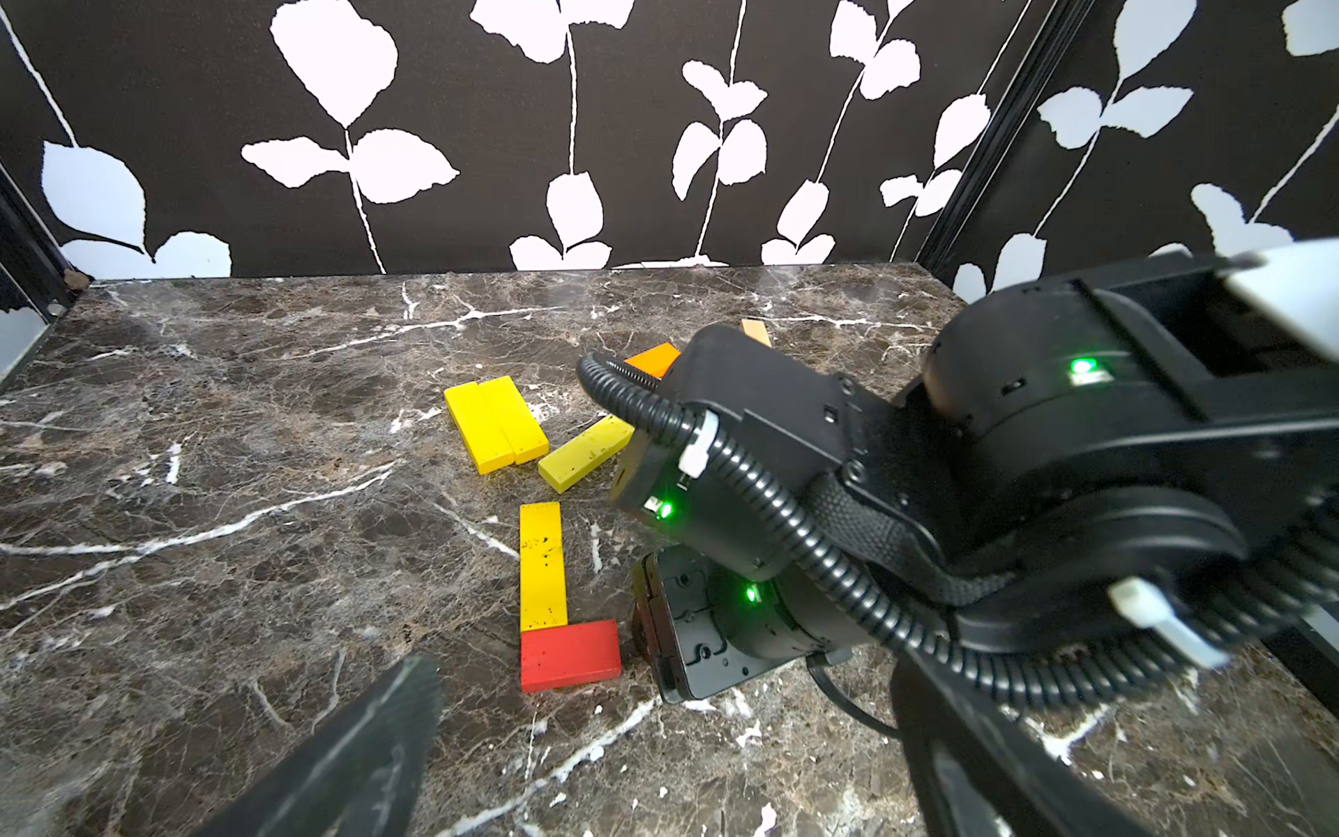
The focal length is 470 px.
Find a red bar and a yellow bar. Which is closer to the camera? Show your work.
Red bar: at (569, 655), depth: about 28.8 cm
Yellow bar: at (541, 518), depth: about 35.2 cm
Compare the depths: 28.8 < 35.2
Closer to the camera: red bar
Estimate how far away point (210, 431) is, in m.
0.371
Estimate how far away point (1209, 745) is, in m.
0.329
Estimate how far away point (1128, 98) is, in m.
0.612
